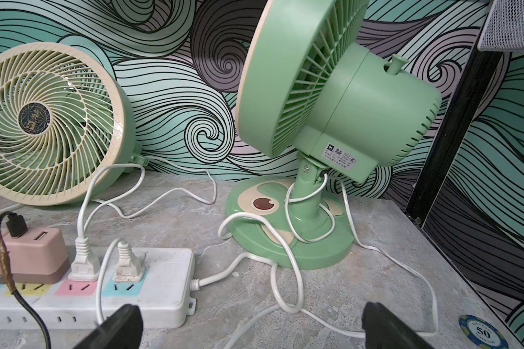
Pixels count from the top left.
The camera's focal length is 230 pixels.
**Question:** Cropping slivers off the image's lower edge, which object is lost sooner, the poker chip located at <482, 335> or the green desk fan? Return JSON.
**Answer:** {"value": "the poker chip"}

**Question:** Reading the scene left to right like a line of text, which comes first, the poker chip located at <482, 335> or the green desk fan? Return JSON.
**Answer:** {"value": "the green desk fan"}

**Question:** If the poker chip located at <482, 335> were exchanged with the green desk fan, would the poker chip located at <482, 335> have to travel rightward in the camera's view? Return JSON.
**Answer:** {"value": "no"}

